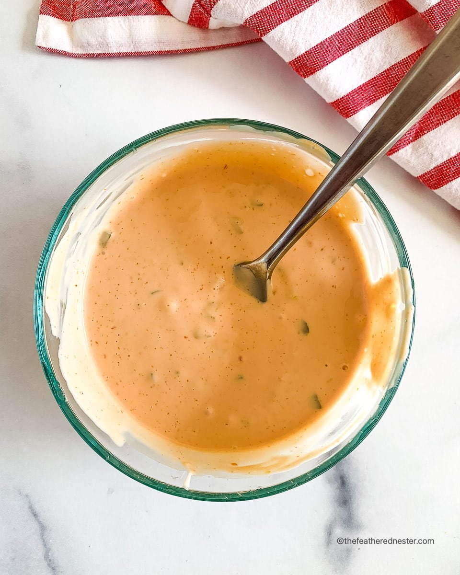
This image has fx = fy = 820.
The width across the creamy orange sauce works out to 12 centimetres.
In this image, the depth of the bowl rim is roughly 31 centimetres.
In reality, the clear glass bowl seen at (114, 185) is 15 centimetres wide.
